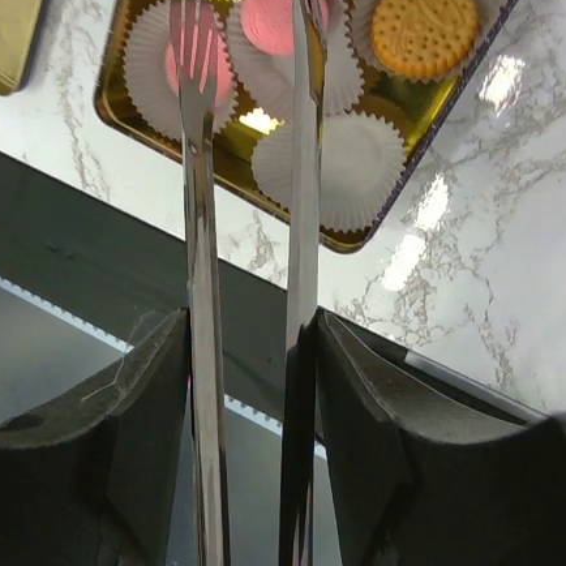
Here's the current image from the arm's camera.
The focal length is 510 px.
Moving the orange cookie at (425, 21) only sideways to close the gap with the pink cookie at (266, 4), does it go right or left? Format: JSON Answer: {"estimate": "left"}
A point further along the ray from the orange cookie at (425, 21) past the pink cookie at (266, 4) lies on which side of the pink cookie at (266, 4), right or left? Format: JSON Answer: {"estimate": "left"}
